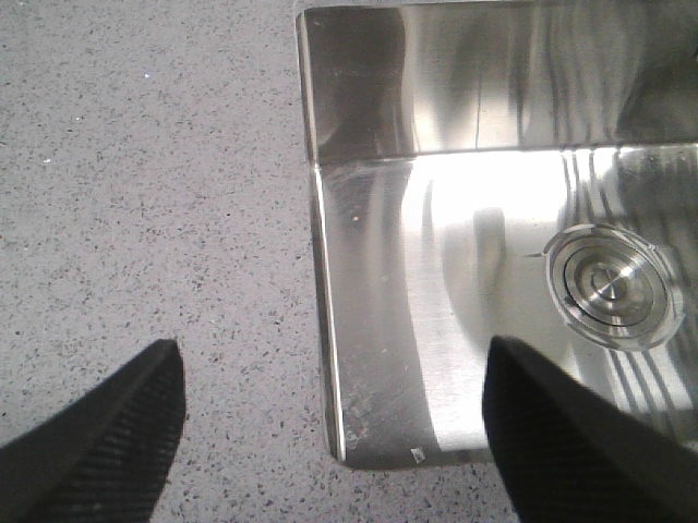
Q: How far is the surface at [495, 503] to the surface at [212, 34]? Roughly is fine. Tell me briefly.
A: It's about 34 centimetres.
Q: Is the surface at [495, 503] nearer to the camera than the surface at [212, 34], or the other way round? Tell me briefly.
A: The closer one is the surface at [495, 503].
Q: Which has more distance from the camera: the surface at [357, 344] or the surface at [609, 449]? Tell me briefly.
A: It would be the surface at [357, 344].
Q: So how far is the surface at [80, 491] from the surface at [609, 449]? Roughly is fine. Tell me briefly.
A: Around 7 centimetres.
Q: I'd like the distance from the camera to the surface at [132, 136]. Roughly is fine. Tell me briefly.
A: Close to 34 centimetres.
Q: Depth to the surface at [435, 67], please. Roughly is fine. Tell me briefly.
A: About 49 centimetres.
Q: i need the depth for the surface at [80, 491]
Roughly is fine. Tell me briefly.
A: About 7 centimetres from the camera.
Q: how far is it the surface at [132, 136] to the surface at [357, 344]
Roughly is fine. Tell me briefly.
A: I'd say 27 centimetres.
